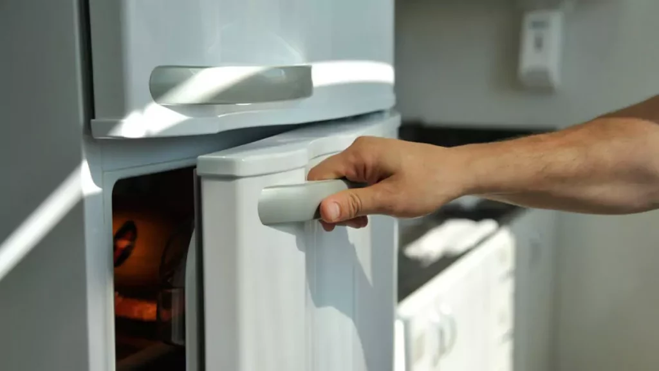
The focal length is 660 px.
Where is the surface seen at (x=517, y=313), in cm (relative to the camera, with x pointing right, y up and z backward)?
(37, -25, -129)

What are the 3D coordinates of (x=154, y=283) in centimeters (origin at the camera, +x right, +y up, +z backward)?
(-16, -9, -61)

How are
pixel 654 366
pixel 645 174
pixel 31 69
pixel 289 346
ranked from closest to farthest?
pixel 31 69 → pixel 289 346 → pixel 645 174 → pixel 654 366

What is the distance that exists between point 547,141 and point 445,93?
0.93 m

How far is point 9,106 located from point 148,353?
0.90 ft

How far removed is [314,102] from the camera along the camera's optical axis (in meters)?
0.63

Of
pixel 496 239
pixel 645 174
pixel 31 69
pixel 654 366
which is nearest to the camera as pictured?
pixel 31 69

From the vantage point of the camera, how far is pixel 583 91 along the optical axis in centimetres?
147

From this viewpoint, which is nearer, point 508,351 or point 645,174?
point 645,174

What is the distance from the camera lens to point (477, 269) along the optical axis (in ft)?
3.45

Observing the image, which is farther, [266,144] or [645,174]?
[645,174]

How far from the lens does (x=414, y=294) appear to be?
91 cm

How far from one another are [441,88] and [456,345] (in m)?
0.82

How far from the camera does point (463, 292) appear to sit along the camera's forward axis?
100cm

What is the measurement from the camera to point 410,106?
66.1 inches

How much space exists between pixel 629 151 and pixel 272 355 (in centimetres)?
47

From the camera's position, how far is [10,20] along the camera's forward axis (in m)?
0.43

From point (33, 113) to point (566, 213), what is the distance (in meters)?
1.29

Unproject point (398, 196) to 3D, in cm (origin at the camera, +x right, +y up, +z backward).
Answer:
(6, -1, -59)

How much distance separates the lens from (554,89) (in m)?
1.50

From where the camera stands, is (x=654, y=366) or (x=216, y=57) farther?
(x=654, y=366)

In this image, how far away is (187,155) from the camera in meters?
0.52

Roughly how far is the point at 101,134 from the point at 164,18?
91 millimetres
